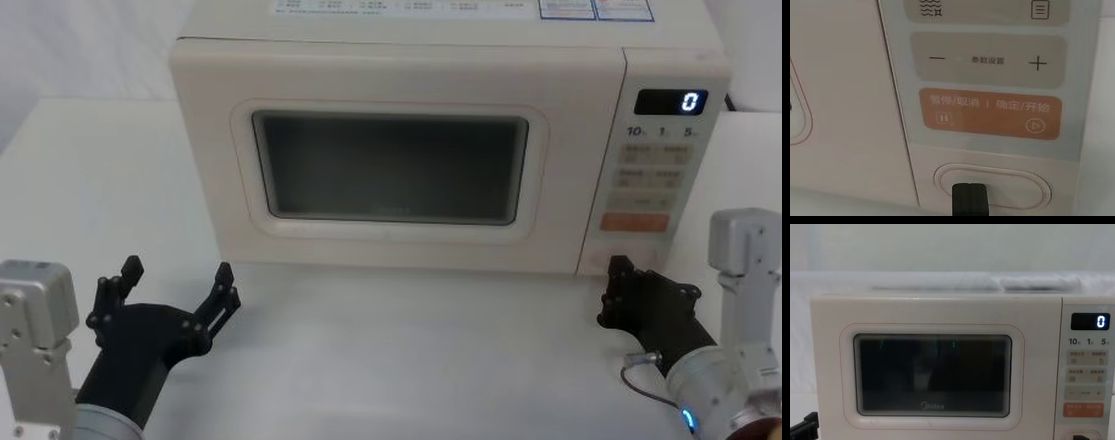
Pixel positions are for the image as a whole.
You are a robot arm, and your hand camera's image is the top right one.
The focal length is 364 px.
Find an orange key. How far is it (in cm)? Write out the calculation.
Pixel: (990, 114)
Endpoints: (921, 109), (1059, 118)
Apparent size = sqrt((1059 - 921)^2 + (118 - 109)^2) = 138 px
True size: about 5.9 cm
Depth = focal length * true size / apparent size = 364 * 5.9 / 138 = 15.6 cm
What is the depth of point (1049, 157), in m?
0.159
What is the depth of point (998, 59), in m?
0.138
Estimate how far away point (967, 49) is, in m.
0.138
